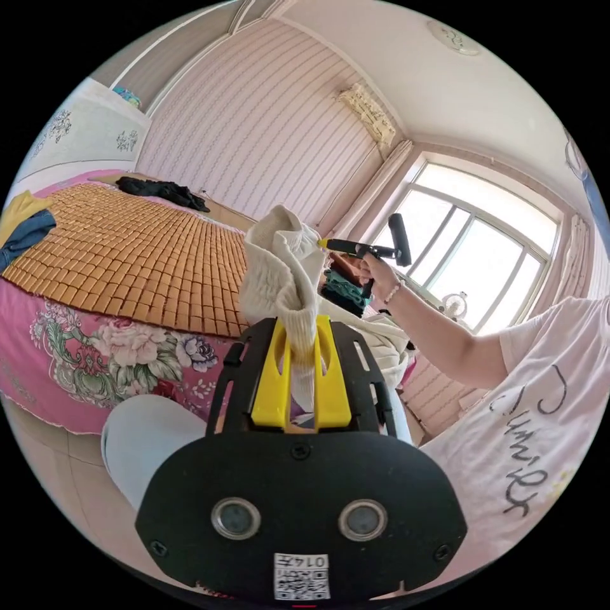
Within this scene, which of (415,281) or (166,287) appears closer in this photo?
(166,287)

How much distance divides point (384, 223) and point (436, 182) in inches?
43.98

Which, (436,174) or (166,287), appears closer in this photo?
(166,287)

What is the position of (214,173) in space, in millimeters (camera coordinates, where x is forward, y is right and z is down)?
(1469, -1010, -1518)

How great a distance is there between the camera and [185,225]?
0.632 meters

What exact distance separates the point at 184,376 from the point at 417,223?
2.845 meters

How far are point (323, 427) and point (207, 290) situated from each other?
17.07 inches

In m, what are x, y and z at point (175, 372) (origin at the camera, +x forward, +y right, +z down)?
(0.219, -0.197, 0.091)

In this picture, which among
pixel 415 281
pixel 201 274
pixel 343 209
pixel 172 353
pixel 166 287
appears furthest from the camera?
pixel 343 209

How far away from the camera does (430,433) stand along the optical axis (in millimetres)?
1436

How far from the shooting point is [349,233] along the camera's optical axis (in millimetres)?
2514

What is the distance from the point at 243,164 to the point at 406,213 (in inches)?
90.38

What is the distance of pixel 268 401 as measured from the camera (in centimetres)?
6.6

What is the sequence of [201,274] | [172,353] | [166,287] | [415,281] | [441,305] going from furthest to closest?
[415,281]
[441,305]
[201,274]
[166,287]
[172,353]

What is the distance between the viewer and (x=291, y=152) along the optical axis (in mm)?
1639

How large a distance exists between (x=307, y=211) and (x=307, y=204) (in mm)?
93

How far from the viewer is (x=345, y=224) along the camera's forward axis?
7.916 ft

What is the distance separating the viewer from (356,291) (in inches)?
35.22

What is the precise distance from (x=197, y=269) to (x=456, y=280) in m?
2.424

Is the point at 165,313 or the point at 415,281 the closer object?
the point at 165,313

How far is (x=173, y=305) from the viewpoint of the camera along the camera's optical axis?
0.964 ft

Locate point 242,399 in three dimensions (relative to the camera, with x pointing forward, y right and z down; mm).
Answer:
(65, -26, 36)

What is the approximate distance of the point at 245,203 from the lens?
188.0 centimetres
